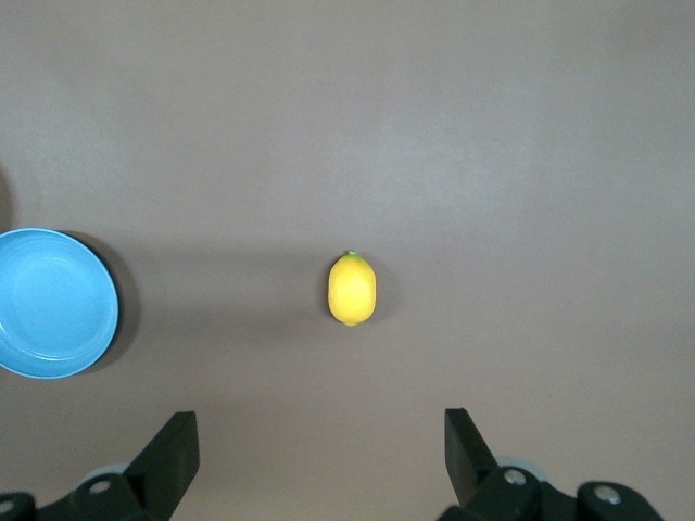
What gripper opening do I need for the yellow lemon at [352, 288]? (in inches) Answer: 2.4in
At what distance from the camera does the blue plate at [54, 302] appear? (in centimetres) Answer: 54.9cm
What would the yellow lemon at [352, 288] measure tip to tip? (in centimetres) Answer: 9.3cm
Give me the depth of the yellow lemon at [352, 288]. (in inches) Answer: 19.7in
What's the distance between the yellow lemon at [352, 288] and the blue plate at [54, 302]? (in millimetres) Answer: 396mm
